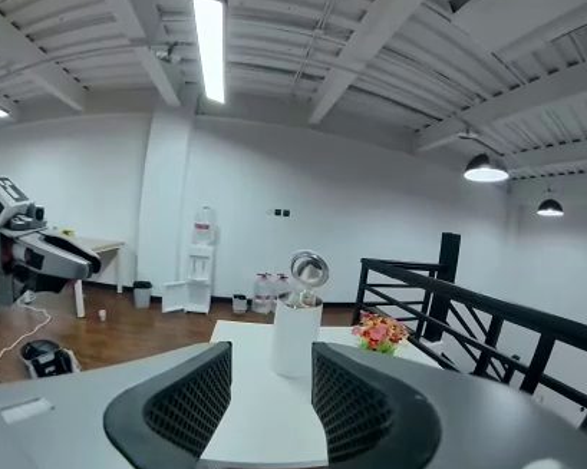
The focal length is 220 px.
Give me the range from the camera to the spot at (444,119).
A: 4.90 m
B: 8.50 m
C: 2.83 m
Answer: C
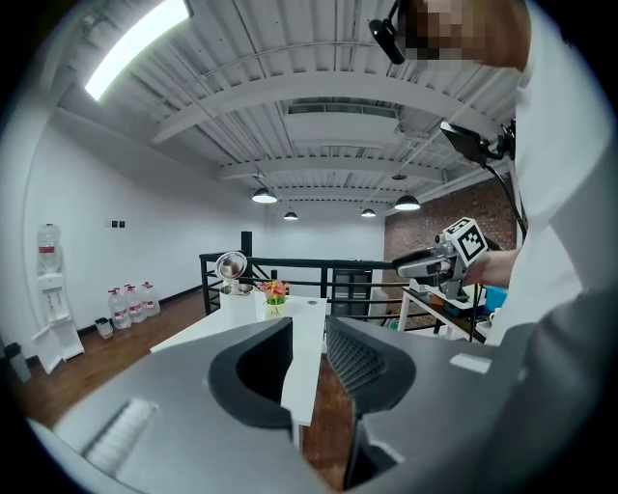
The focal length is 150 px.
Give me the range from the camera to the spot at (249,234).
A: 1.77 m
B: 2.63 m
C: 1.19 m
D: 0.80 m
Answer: B
